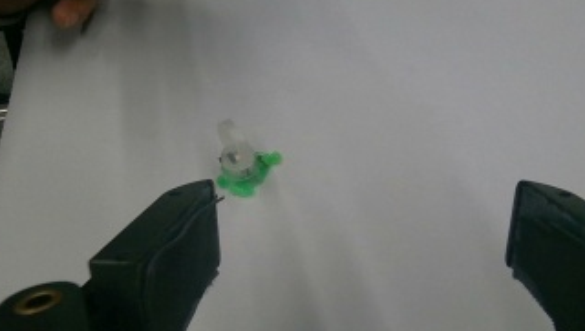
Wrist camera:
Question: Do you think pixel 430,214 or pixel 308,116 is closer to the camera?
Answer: pixel 430,214

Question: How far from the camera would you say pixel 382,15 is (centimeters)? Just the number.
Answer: 25.6

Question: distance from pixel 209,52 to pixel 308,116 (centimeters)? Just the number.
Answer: 7.6

